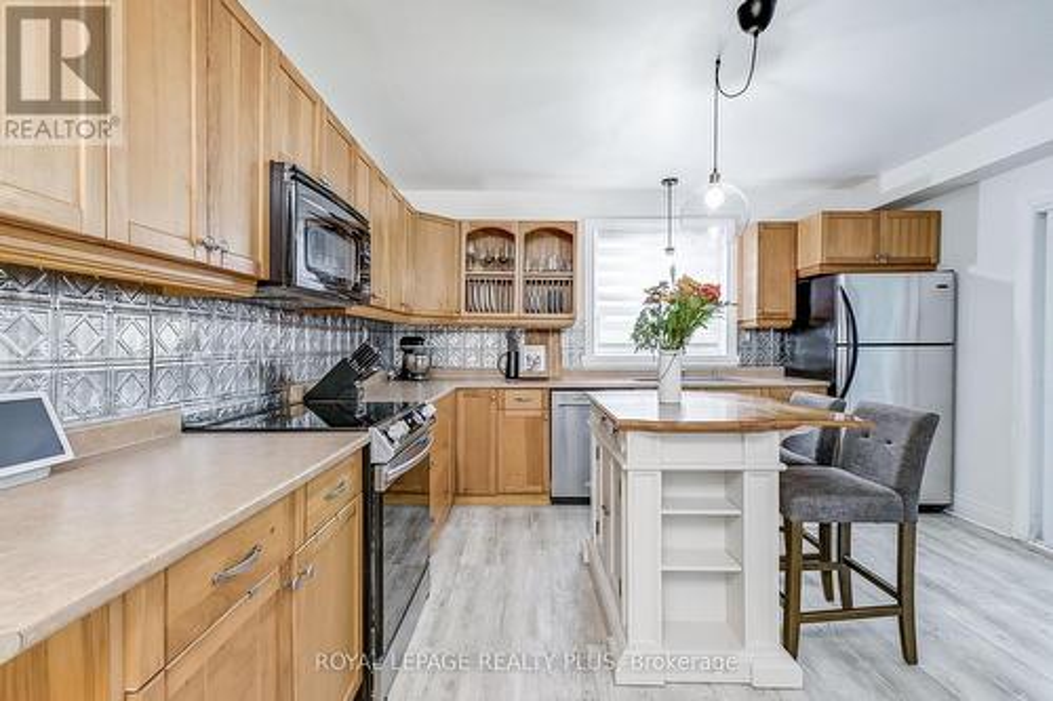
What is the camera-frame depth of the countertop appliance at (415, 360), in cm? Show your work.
Opposite edges: (415, 335), (415, 380)
Actual size across the line of sight ≈ 37.2 cm
Size in the image = 380 - 335 = 45 px
Focal length ≈ 530 px
Depth = focal length * actual size / size in the image = 530 * 37.2 / 45 = 438.1 cm
